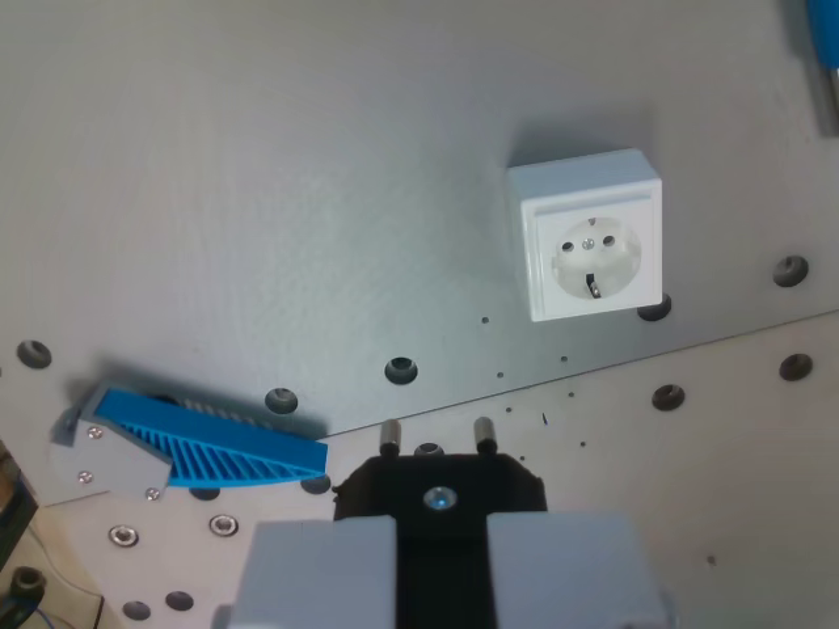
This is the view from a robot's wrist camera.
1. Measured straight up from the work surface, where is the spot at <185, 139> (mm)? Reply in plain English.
Measured up from the work surface, the spot at <185, 139> is at 0 millimeters.
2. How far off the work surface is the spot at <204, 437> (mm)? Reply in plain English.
The spot at <204, 437> is 29 millimeters above the work surface.
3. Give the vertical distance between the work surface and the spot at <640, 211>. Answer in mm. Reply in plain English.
Relative to the work surface, the height of the spot at <640, 211> is 44 millimeters.
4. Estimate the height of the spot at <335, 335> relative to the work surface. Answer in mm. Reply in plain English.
The spot at <335, 335> is 0 millimeters above the work surface.
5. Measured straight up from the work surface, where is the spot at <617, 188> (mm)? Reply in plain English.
Measured up from the work surface, the spot at <617, 188> is at 41 millimeters.
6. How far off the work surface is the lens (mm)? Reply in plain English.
The camera is 376 millimeters above the work surface.
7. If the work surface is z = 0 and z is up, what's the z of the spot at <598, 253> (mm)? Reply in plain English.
Relative to the work surface, the height of the spot at <598, 253> is 30 millimeters.
